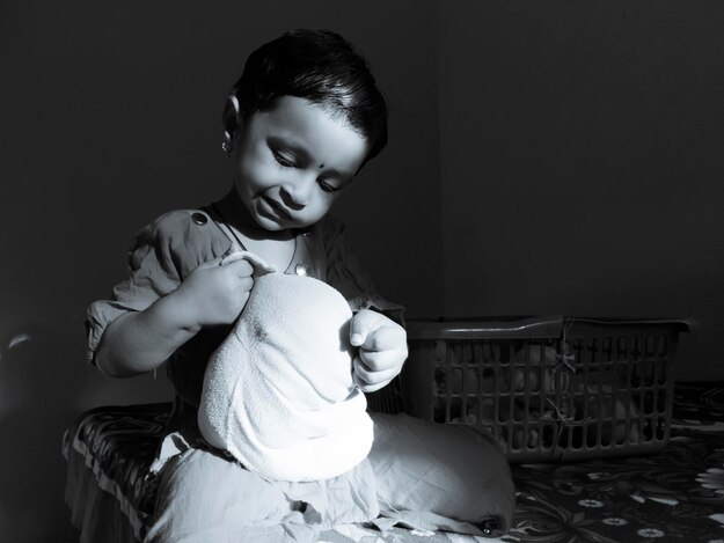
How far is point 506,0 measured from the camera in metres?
1.91

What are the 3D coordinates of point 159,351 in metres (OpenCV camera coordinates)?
(-0.19, 0.07, 0.78)

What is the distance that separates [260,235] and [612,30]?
1114 mm

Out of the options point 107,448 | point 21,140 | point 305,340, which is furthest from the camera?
point 21,140

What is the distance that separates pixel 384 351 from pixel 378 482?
17cm

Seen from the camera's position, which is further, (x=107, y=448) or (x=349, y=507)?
(x=107, y=448)

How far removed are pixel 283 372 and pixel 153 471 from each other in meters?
0.19

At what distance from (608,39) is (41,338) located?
1291 millimetres

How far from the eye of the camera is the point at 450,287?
207 centimetres

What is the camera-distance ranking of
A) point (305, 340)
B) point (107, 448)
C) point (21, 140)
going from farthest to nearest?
point (21, 140)
point (107, 448)
point (305, 340)

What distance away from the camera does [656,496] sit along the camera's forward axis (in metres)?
0.96

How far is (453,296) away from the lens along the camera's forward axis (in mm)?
2070

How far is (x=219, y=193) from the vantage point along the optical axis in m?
1.74

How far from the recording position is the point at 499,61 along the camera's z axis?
1.93m

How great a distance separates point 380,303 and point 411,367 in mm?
144

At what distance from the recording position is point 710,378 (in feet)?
5.53

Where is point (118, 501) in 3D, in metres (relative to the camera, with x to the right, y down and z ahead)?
(-0.31, 0.29, 1.06)

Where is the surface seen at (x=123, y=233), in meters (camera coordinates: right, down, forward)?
(-0.48, -0.08, 1.67)

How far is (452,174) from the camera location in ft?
6.70

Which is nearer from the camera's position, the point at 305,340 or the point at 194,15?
the point at 305,340

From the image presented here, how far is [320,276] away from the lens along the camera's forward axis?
972 millimetres

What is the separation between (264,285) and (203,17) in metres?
1.10

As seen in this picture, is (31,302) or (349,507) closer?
(349,507)
